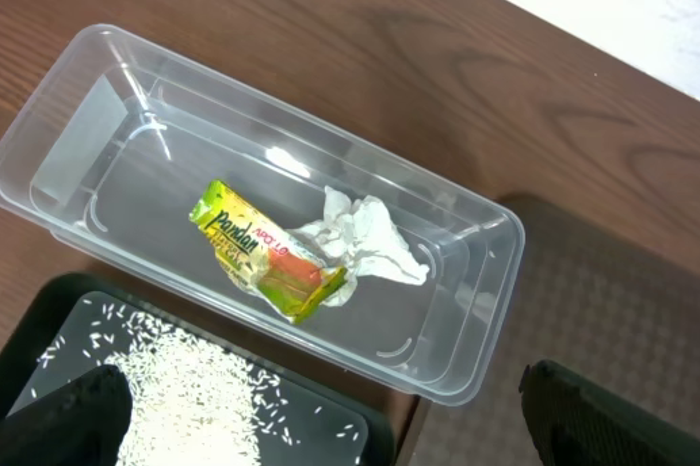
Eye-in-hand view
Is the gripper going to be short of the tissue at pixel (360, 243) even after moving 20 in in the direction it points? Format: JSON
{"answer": false}
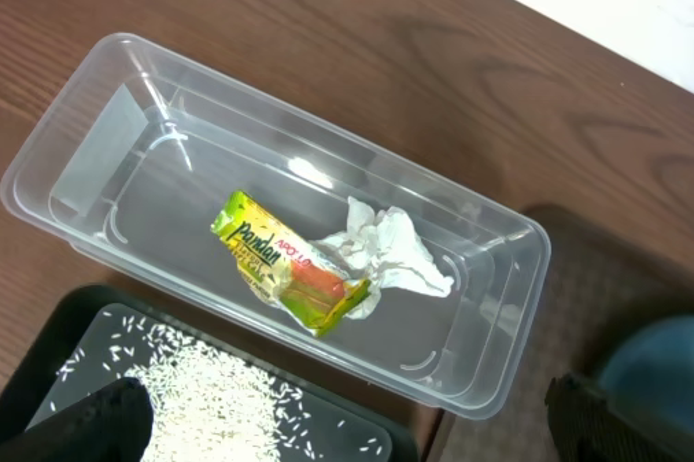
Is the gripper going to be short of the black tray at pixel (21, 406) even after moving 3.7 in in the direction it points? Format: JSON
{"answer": true}
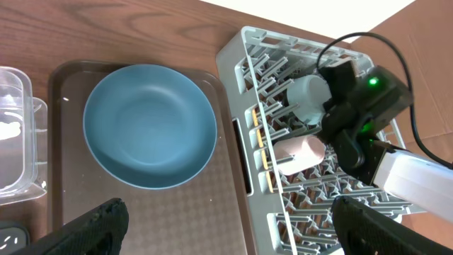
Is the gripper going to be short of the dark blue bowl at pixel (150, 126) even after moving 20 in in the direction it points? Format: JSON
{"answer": false}
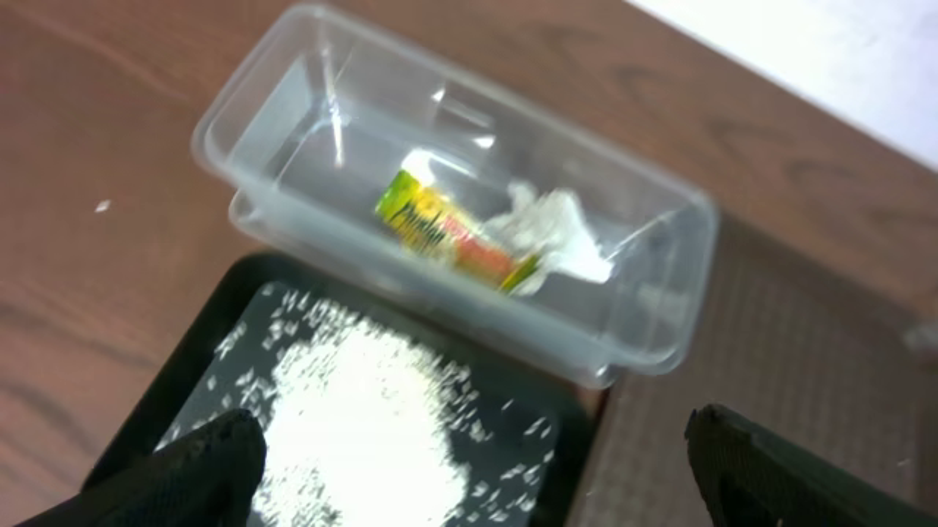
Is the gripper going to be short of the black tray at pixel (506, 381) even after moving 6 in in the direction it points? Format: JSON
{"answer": true}
